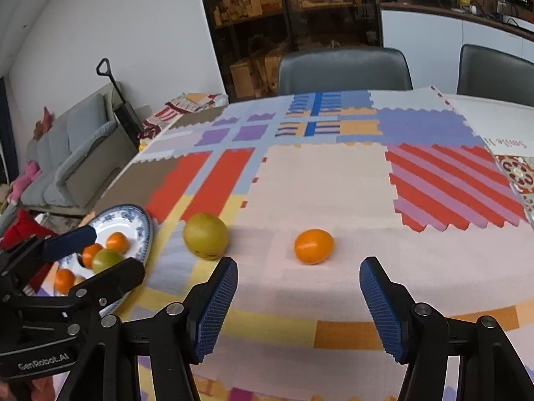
Q: In the camera's frame, what displacement brings the orange located at column 313, row 245 to where the whole plate located at column 129, row 220 is? Give left/right, up/down and forward/back.
A: 10.6 inches left, then 0.3 inches up, then 3.6 inches forward
Q: Which way along the image's horizontal axis does the yellow fruit located at column 206, row 234 need to go to meet the orange located at column 313, row 245? Reply with left or right.
A: right
Q: Check this for me: is the orange located at column 313, row 245 wider than 3 inches? Return a boolean.
A: false
